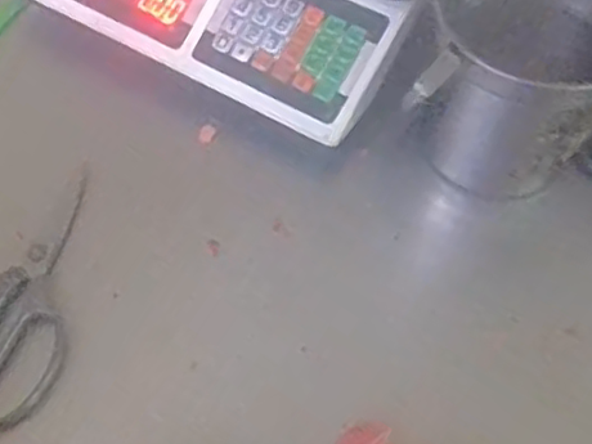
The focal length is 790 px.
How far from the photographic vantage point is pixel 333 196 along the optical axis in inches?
23.73

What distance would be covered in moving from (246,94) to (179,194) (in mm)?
90

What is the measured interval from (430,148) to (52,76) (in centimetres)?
32.1

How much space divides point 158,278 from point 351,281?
0.479 feet

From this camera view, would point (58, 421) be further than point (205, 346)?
No

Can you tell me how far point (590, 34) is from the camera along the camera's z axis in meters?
0.54

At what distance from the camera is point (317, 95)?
0.58 metres

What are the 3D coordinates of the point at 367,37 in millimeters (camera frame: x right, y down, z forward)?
(50, -133, 583)

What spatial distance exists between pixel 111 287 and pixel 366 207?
0.20 m

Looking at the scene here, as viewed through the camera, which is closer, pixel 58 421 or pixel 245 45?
pixel 58 421

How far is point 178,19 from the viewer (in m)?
0.61

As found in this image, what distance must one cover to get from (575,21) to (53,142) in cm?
41.3

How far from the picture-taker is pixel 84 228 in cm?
56.5

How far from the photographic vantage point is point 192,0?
0.61 meters

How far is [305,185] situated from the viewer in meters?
0.60

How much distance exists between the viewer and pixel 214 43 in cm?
59.7

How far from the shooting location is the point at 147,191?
58.3 centimetres

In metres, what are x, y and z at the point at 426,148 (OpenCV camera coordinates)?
(0.096, -0.055, 0.605)

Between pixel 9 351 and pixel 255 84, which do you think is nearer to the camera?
pixel 9 351

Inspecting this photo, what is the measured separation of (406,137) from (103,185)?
229mm

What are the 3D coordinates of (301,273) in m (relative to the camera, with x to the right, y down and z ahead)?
(0.004, 0.039, 0.595)
